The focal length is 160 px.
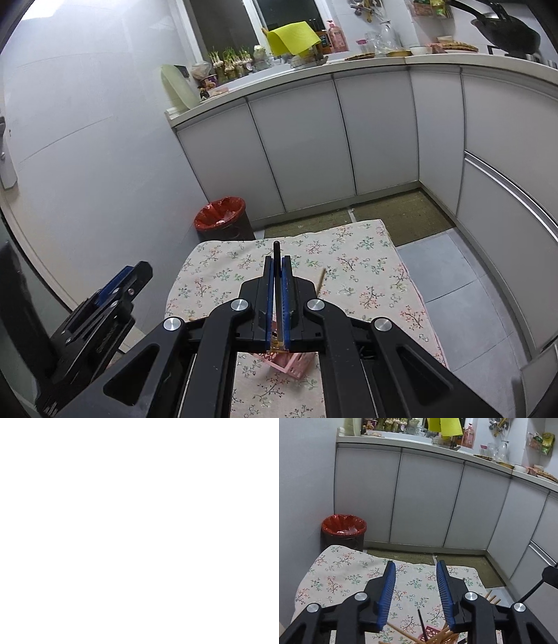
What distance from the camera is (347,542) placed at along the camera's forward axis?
78.0 centimetres

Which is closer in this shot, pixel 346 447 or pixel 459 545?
pixel 346 447

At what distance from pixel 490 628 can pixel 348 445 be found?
1037 mm

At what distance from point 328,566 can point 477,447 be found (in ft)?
5.287

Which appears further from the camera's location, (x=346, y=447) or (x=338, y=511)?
(x=338, y=511)

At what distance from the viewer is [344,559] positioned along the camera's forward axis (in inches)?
20.57

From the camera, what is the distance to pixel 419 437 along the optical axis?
1.347m

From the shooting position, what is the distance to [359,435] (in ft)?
3.255

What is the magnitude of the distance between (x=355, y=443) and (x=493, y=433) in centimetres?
137.2

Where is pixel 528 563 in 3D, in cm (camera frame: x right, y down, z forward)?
(68.0, 20.6, 82.6)

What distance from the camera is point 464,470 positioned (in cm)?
97.8

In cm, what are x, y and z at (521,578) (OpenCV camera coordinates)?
(66.5, 31.1, 86.2)

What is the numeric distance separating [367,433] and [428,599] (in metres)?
1.393

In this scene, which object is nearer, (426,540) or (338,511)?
(338,511)

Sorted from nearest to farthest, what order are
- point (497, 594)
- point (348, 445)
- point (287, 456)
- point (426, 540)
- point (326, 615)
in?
1. point (326, 615)
2. point (287, 456)
3. point (348, 445)
4. point (497, 594)
5. point (426, 540)

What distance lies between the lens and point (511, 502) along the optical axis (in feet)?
3.410

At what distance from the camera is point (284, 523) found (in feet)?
1.413

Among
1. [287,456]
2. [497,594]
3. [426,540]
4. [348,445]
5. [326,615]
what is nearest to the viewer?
[326,615]

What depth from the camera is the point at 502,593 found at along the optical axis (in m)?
0.981

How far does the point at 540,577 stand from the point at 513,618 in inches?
37.25

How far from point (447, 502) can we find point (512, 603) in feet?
2.725

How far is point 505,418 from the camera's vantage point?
1.192 meters

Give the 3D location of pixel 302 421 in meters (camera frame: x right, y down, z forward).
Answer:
(-0.434, -0.410, 0.387)
